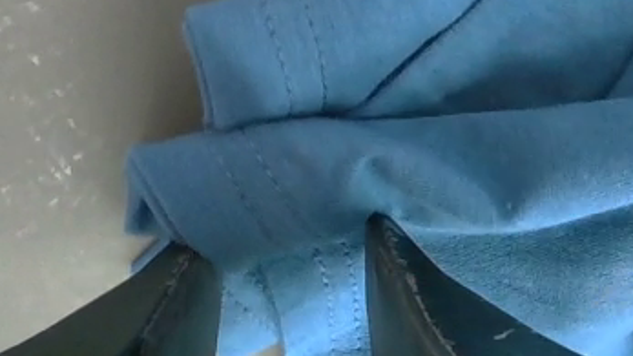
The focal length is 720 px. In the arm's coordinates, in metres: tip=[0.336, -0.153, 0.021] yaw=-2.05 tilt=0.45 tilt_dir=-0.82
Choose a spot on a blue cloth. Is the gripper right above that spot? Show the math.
Blue cloth: at (591, 84)
Where the gripper would land: (291, 233)
Gap right in the picture ≈ 0.054 m
Gap up in the picture ≈ 0.034 m
Picture right, in the arm's axes = (cos(yaw), sin(yaw)) = (cos(-2.05), sin(-2.05)) = (-0.461, -0.887)
Picture up, in the arm's axes = (-sin(yaw), cos(yaw)) = (0.887, -0.461)
Move = gap right · picture right + gap up · picture up = 0.054 · (-0.461, -0.887) + 0.034 · (0.887, -0.461) = (0.005, -0.064) m
New position = tip + move = (0.336, -0.153) + (0.005, -0.064) = (0.341, -0.217) m
Distance to move = √(0.005² + (-0.064)²) = 0.064 m
Lined up (within 0.02 m)? 0.064 ≥ 0.02, so no
